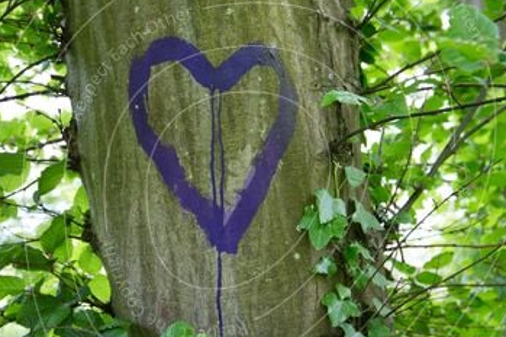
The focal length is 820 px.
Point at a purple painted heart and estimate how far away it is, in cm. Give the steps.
Location: (216, 83)
Opposite edges: (193, 45), (237, 249)
Apparent size = sqrt((237 - 193)^2 + (249 - 45)^2) = 209 px
Physical size: about 18.3 cm
Distance from the camera = focal length * physical size / apparent size = 820 * 18.3 / 209 = 71.8 cm
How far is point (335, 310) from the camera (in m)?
0.696
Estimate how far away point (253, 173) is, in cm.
71.4
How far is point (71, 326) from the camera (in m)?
0.769
